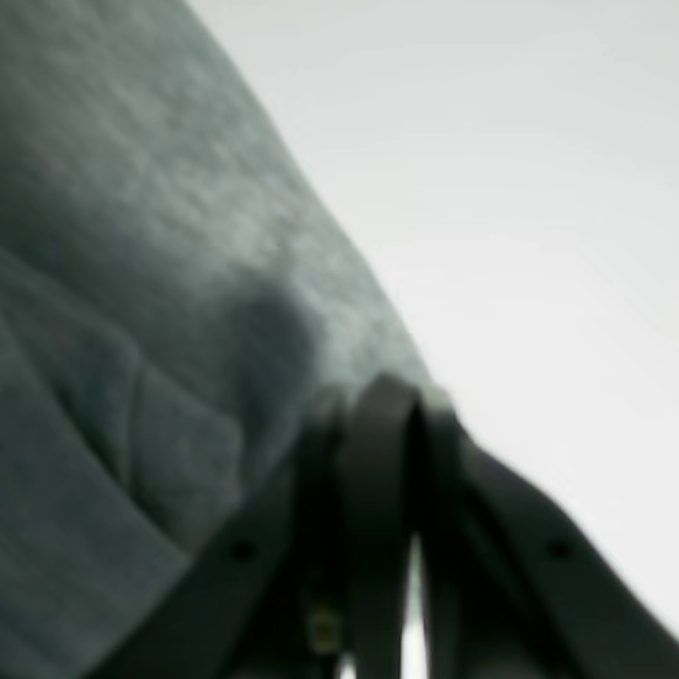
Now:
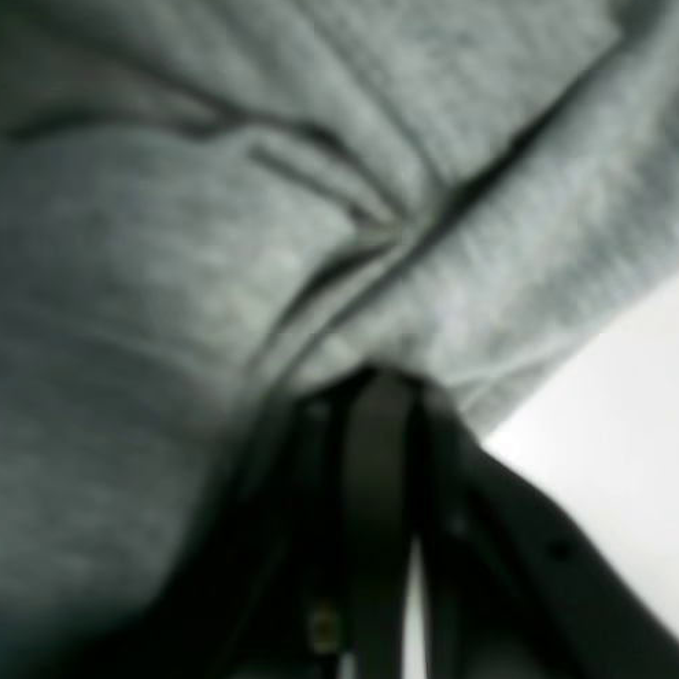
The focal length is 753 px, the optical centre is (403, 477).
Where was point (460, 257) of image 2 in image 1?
hidden
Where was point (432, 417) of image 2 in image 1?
on the gripper
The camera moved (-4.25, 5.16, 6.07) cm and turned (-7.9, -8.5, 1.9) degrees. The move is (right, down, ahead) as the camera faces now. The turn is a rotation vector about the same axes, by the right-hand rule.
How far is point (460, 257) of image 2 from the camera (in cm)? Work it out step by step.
Match in image 1: hidden, so can't triangulate
Estimated depth ~ 10.7 cm
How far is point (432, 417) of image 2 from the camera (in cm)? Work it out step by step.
Match in image 1: it moves with the camera, so can't triangulate
Estimated depth ~ 10.0 cm
